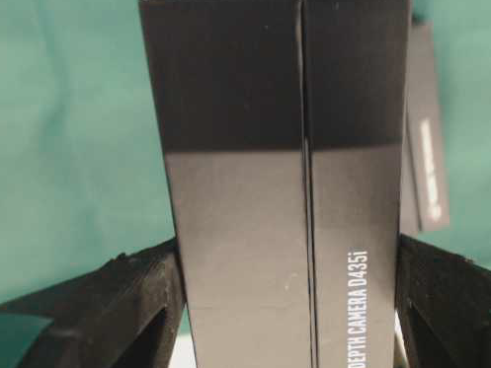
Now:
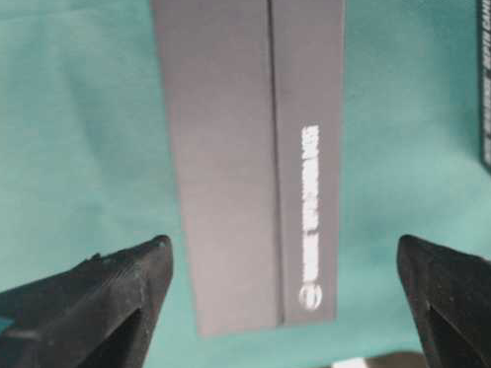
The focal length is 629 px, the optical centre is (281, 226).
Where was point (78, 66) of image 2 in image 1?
[71, 125]
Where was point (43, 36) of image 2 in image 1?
[51, 108]
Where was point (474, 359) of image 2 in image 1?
on the gripper
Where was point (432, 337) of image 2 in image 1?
on the gripper
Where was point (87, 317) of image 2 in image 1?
on the gripper
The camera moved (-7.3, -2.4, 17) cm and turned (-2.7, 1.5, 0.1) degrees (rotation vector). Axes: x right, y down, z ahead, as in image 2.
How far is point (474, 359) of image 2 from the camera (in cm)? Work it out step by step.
Same point in image 1: it moves with the camera, so can't triangulate
Depth ≈ 13.3 cm
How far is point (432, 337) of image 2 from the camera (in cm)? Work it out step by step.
Same point in image 1: it moves with the camera, so can't triangulate
Depth ≈ 13.9 cm
